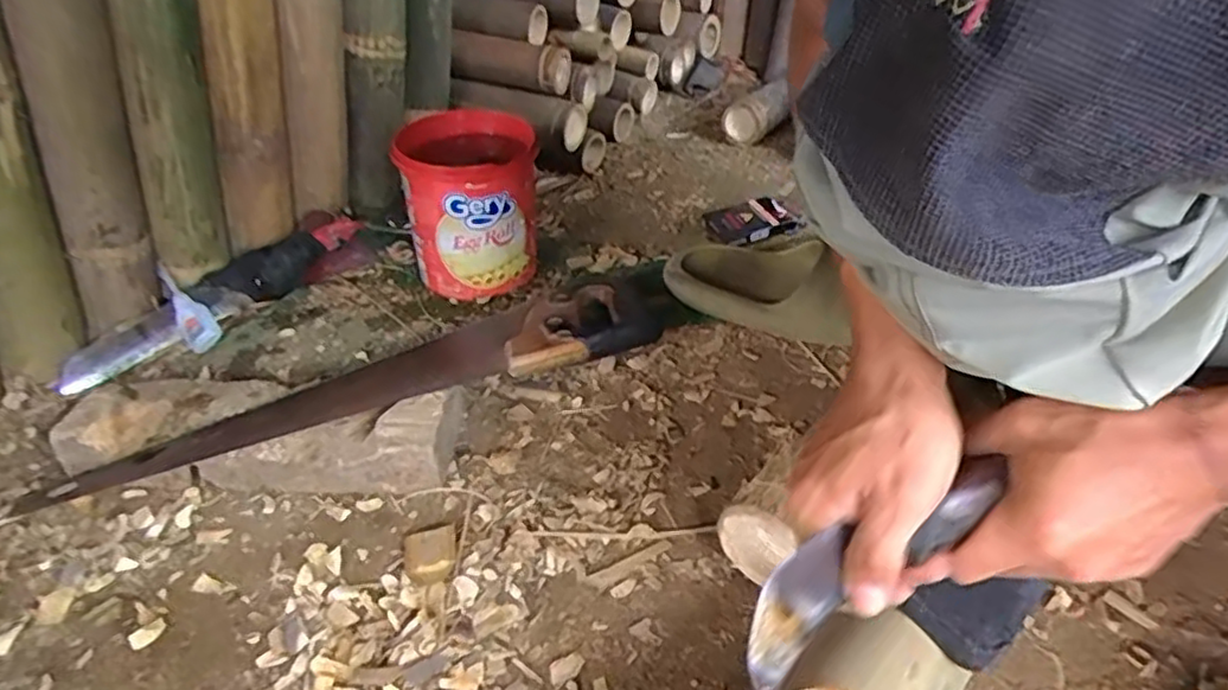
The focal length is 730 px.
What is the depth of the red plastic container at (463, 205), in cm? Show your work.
Edge pixels: (463, 109), (463, 301)
Real size across the view ≈ 20.6 cm
Size in the image = 301 - 109 = 192 px
Depth = focal length · real size / size in the image = 730 · 20.6 / 192 = 78.3 cm
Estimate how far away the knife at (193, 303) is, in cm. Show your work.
Edge pixels: (53, 388), (362, 225)
Real size across the view ≈ 35.5 cm
Size in the image = √((362 - 53)² + (388 - 225)²) = 349 px
Depth = focal length · real size / size in the image = 730 · 35.5 / 349 = 74.3 cm
